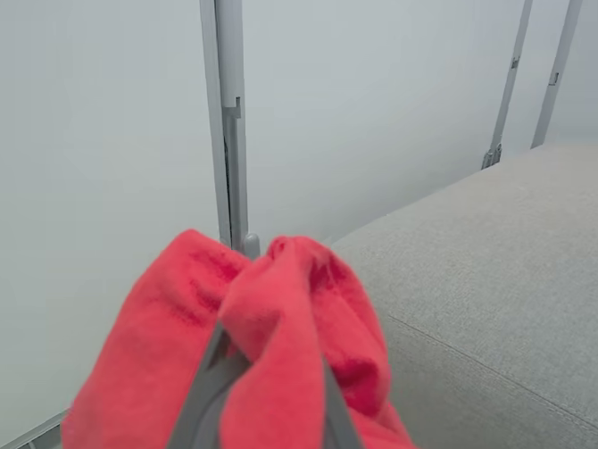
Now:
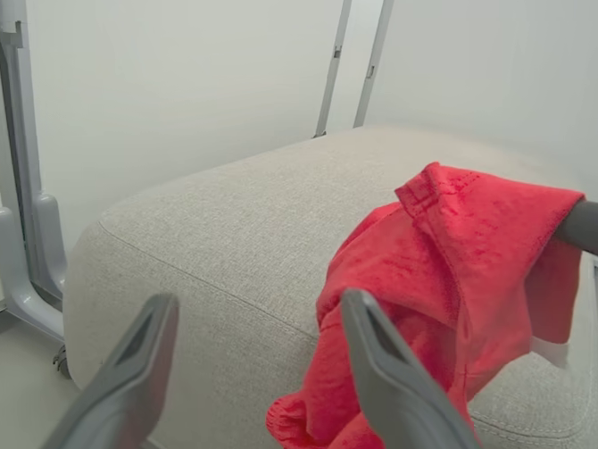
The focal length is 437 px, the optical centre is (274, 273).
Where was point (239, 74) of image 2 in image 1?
[414, 104]
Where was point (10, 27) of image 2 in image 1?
[231, 102]
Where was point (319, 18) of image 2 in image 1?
[495, 33]
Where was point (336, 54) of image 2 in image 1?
[514, 64]
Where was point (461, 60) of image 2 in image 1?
out of view
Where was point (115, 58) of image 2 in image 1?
[308, 111]
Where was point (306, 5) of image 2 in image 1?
[482, 24]
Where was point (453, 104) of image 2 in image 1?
out of view
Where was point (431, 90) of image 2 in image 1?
out of view
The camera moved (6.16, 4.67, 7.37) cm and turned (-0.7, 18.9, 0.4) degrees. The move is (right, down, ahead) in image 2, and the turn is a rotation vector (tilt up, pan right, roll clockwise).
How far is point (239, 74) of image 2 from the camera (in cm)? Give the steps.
In image 1: (414, 104)
Lens distortion: small
Corrected for the turn = (414, 104) rotated by (0.7, -18.9, -0.4) degrees = (264, 106)
Disparity in y = 106 - 74 = 32 px
Pixels from centre = 106 - 273 = -167 px
Depth = (focal length * move down - pixels from centre * move ahead) / disparity = (437 * 4.67 - (-167) * 7.37) / 32 = (2040.79 - (-1230.79)) / 32 = 3271.58 / 32 = 102.2 cm
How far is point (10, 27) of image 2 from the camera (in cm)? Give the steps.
In image 1: (231, 102)
Lens distortion: too large to triangulate
Estimated depth ~ 57.8 cm
